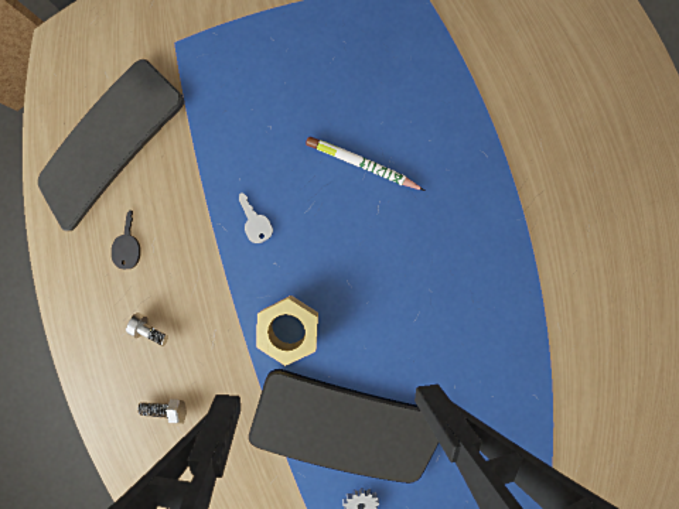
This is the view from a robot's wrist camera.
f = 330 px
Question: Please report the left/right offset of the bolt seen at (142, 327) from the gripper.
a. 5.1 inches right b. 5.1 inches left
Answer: b.

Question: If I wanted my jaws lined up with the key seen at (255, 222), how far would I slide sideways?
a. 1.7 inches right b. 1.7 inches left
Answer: b.

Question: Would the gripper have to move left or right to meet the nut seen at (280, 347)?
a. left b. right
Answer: a.

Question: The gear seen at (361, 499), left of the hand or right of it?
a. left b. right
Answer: b.

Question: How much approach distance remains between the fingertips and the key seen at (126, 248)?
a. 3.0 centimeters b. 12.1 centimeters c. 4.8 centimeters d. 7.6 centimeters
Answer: b.

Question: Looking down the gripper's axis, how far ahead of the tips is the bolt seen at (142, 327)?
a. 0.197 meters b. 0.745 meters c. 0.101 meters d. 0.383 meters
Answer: c.

